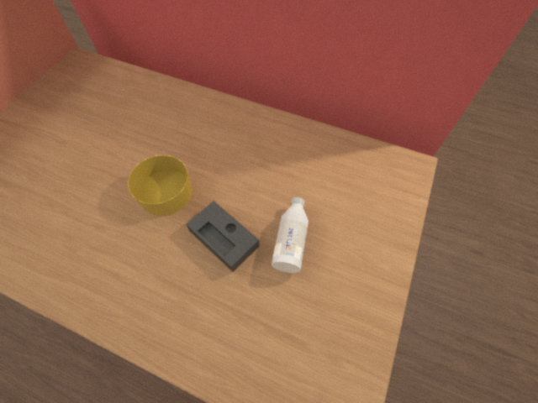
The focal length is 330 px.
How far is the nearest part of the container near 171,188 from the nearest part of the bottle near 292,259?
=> 23 centimeters
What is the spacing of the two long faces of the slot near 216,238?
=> 3 centimeters
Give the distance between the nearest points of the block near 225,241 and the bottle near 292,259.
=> 4 centimeters
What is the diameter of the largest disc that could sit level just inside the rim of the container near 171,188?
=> 13 centimeters
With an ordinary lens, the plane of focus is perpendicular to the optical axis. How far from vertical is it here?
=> 60 deg
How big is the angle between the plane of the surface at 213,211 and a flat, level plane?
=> 0 deg
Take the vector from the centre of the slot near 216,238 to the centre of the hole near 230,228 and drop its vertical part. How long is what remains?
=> 4 centimeters
